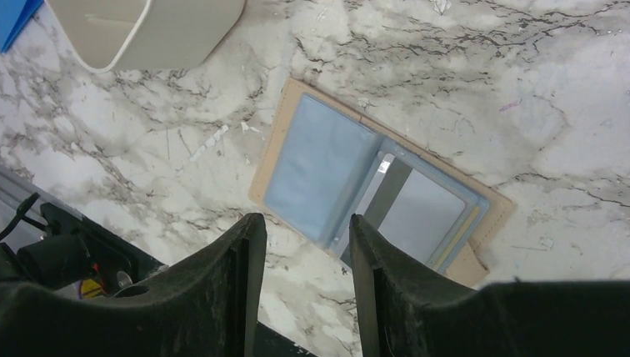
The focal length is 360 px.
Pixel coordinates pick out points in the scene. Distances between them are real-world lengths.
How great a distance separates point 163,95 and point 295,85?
14.6 cm

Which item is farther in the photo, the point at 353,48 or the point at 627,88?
the point at 353,48

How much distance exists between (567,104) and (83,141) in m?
0.45

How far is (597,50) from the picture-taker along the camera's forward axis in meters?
0.16

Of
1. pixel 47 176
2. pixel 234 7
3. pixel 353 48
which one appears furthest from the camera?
pixel 47 176

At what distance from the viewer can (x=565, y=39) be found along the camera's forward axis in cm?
16.6

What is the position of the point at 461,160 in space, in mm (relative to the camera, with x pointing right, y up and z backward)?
(84, 10, -205)

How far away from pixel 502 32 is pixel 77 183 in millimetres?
471

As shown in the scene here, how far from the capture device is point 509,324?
32 mm

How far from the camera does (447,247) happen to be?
209mm

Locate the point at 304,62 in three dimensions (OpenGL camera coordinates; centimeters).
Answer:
(-0.7, 7.7, -24.0)

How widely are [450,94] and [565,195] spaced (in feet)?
0.26

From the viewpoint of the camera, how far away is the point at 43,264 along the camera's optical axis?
40.6 cm

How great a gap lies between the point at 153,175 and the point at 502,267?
0.31 meters

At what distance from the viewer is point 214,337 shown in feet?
0.27

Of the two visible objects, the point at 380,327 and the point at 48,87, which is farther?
the point at 48,87

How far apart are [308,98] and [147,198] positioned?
229mm

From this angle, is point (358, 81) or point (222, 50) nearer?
point (358, 81)

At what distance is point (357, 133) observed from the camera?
8.76 inches

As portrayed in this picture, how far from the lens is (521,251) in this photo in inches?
7.90

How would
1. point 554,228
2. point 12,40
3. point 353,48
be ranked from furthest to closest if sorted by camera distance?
point 12,40, point 353,48, point 554,228

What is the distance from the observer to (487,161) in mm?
197

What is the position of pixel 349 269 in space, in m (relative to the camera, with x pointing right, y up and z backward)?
(0.024, -0.063, -0.254)
